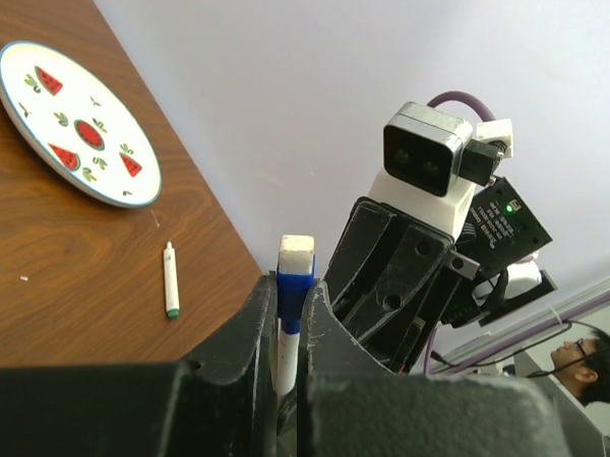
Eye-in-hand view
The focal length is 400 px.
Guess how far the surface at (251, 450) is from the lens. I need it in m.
0.082 metres
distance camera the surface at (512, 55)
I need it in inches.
25.9 inches
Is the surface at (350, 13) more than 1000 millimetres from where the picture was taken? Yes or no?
no
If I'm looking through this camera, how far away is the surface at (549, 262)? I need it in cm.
71.0 centimetres
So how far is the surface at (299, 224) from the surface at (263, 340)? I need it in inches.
26.9 inches
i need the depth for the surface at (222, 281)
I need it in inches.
22.9 inches
